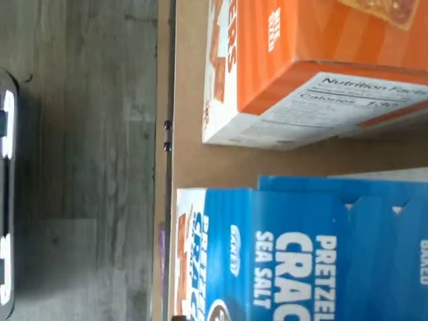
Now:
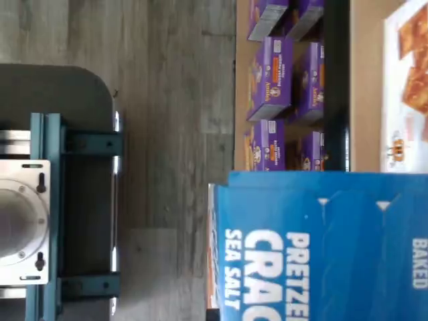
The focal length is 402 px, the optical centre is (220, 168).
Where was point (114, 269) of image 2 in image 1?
[2, 258]
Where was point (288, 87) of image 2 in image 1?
hidden
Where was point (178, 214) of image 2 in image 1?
[98, 203]
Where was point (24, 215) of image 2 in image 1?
out of view
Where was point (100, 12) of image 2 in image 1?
out of view
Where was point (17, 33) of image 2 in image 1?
out of view
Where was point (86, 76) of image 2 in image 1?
out of view
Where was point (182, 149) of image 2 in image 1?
[103, 136]
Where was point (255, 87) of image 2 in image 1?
hidden
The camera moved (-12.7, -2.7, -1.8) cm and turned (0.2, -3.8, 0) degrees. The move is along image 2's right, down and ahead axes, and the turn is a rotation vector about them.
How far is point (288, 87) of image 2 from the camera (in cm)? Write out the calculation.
Same point in image 1: hidden, so can't triangulate
Estimated depth ≈ 81.8 cm
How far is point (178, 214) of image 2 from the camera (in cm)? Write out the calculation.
Same point in image 1: (98, 203)
Lens distortion: small
With the camera's turn undone = (98, 203) rotated by (-0.2, 3.8, 0) degrees = (127, 204)
Disparity in x = 127 - 178 = -51 px
Pixels from centre = 127 - 220 = -93 px
Depth = (focal length · move right - pixels from centre · move ahead) / disparity = (402 · (-12.7) - (-93) · (-1.8)) / (-51) = (-5105.4 - 167.4) / (-51) = -5272.8 / (-51) = 103.4 cm
